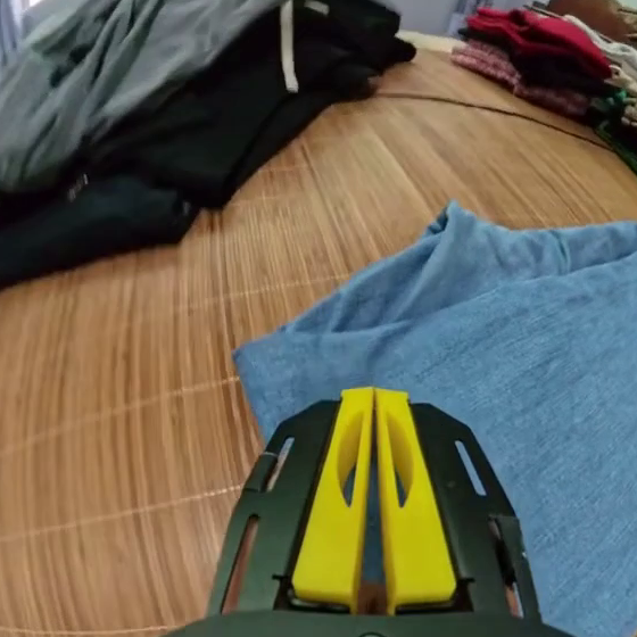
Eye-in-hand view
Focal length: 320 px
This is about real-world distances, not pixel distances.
If I drew a straight line from pixel [420, 346] to pixel [414, 387], how long would it be?
=> 3.3 cm
What's the distance to pixel [440, 282] from the camera position?
=> 25.1 cm
From this vantage point, how far off is pixel [412, 155]?
=> 43.5 cm
From the camera's viewpoint, is pixel [187, 510] closer in than pixel [481, 191]? (yes/no)
=> Yes
Is the separation between pixel [420, 346] and the camera under 10 cm? (yes/no)
=> No
Who's farther from the camera here, pixel [414, 387] or pixel [569, 173]?
=> Pixel [569, 173]
